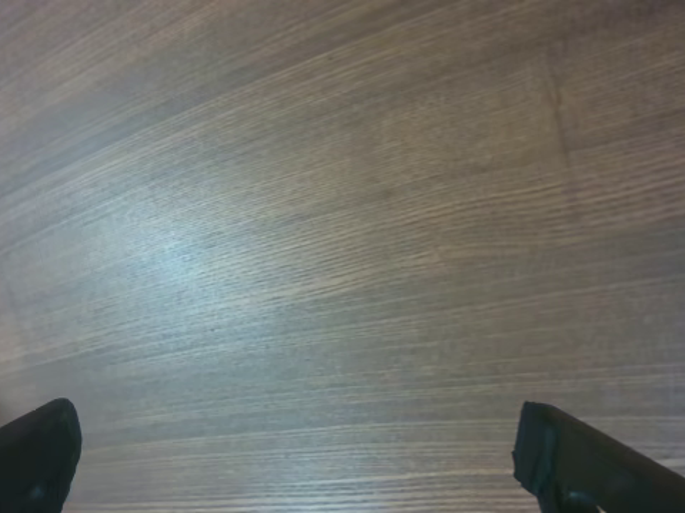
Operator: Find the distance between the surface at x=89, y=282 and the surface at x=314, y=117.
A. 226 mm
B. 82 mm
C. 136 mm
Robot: A.
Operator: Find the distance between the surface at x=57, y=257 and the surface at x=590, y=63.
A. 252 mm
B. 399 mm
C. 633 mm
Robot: B.
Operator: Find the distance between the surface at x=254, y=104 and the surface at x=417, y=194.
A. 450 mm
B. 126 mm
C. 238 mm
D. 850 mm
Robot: B.
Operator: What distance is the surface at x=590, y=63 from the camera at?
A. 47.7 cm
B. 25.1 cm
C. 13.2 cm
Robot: B.
